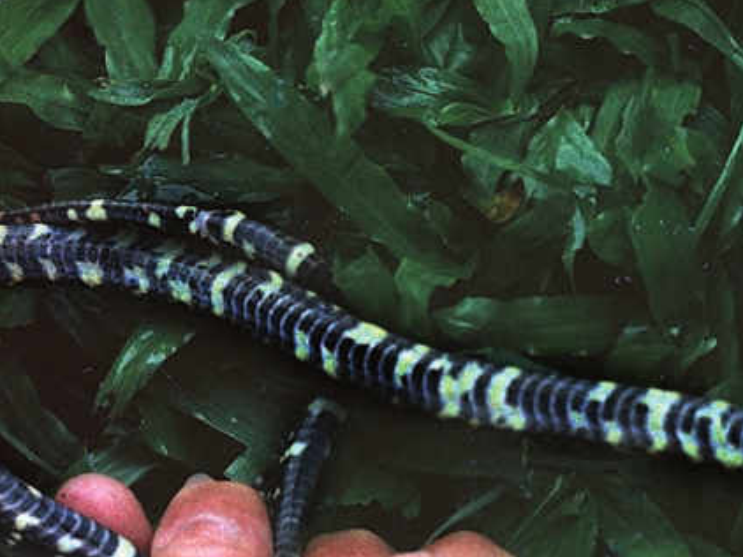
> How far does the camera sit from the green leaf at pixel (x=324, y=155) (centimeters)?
The green leaf at pixel (x=324, y=155) sits about 58.4 cm away.
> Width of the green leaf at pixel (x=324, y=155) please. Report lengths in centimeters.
Just about 1.5 cm.
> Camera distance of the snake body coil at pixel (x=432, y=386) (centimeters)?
58.6 cm from the camera.
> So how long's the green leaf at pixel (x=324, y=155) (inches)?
It comes to about 3.5 in.
